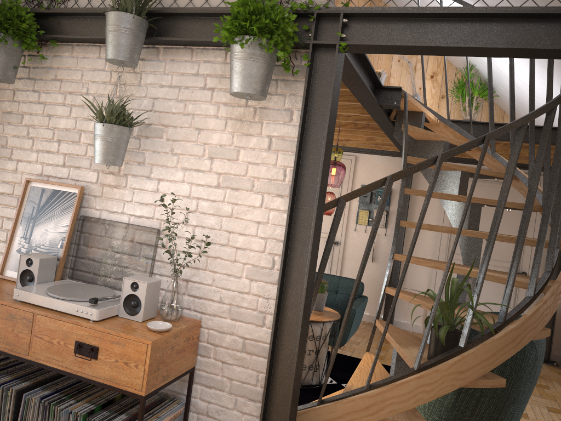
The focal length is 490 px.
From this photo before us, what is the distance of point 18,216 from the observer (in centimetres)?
280

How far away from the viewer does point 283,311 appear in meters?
2.28

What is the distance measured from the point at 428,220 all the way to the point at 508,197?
105 centimetres

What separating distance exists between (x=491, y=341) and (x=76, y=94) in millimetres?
2575

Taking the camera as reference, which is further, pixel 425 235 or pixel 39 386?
pixel 425 235

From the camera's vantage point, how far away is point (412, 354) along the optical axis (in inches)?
102

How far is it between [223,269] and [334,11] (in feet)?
4.40

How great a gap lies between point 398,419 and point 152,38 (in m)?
2.26

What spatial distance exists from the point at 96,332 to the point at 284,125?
1269 millimetres

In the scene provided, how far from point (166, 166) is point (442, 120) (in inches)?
105

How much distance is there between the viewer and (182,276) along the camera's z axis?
251 cm

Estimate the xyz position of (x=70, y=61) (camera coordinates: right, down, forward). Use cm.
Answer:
(-122, -74, 282)

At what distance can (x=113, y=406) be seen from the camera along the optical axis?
2265 mm

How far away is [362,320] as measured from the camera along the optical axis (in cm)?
686

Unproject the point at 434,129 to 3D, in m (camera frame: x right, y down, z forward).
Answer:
(1.38, -0.55, 4.36)

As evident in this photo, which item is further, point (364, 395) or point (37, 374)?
point (37, 374)

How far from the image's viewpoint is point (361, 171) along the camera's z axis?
6980 mm

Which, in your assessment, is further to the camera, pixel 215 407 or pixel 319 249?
pixel 319 249

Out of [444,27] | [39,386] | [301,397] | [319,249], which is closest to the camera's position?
[444,27]

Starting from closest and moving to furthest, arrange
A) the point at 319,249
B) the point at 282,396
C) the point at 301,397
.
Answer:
the point at 282,396 < the point at 301,397 < the point at 319,249

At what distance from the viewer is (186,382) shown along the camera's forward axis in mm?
2472

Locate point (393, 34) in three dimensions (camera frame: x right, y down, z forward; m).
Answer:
(0.51, -0.69, 2.17)

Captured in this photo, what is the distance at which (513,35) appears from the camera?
2.00m
